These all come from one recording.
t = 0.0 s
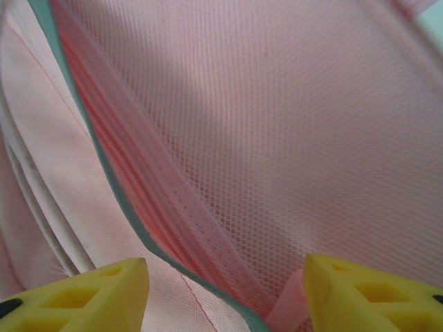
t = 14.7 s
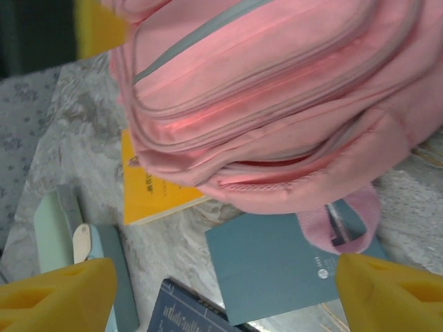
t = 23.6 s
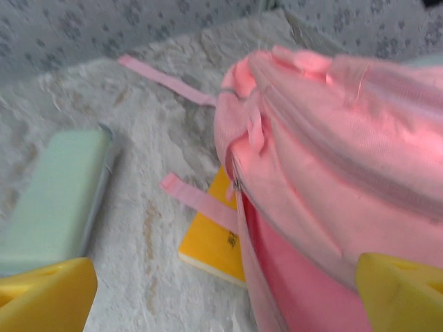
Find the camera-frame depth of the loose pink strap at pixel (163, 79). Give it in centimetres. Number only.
45.8
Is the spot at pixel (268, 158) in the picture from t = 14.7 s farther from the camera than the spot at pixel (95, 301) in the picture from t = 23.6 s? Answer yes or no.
no
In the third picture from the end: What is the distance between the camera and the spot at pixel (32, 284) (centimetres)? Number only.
15.7
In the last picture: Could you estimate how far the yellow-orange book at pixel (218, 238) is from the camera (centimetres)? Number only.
29.1
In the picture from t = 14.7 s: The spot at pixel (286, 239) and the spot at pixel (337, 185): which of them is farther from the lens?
spot at pixel (286, 239)
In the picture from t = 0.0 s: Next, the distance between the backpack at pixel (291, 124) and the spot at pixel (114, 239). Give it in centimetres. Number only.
10.9
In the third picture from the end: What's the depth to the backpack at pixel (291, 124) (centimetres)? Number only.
10.4
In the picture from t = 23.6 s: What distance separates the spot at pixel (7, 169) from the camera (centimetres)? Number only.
33.8
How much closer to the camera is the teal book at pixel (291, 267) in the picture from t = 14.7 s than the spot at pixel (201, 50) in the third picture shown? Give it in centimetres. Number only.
28.8
